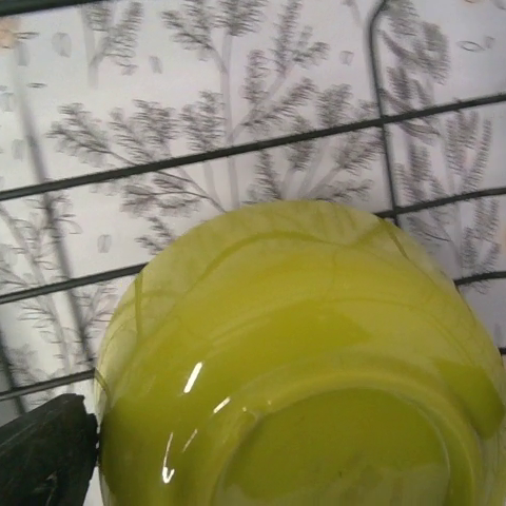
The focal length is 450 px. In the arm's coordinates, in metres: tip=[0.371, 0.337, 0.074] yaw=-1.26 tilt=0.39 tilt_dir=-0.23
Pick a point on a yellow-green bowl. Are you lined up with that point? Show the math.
Yellow-green bowl: at (304, 387)
Where the gripper would land: (310, 418)
Gap right in the picture ≈ -0.004 m
Gap up in the picture ≈ 0.014 m
Picture right, in the arm's axes = (cos(yaw), sin(yaw)) = (cos(-1.26), sin(-1.26)) = (0.306, -0.952)
Picture up, in the arm's axes = (-sin(yaw), cos(yaw)) = (0.952, 0.306)
Move = gap right × picture right + gap up × picture up = -0.004 × (0.306, -0.952) + 0.014 × (0.952, 0.306) = (0.012, 0.008) m
New position = tip + move = (0.371, 0.337) + (0.012, 0.008) = (0.383, 0.345) m
Length of the move = √(0.012² + 0.008²) = 0.014 m
Lined up (within 0.02 m)? 0.014 < 0.02, so yes
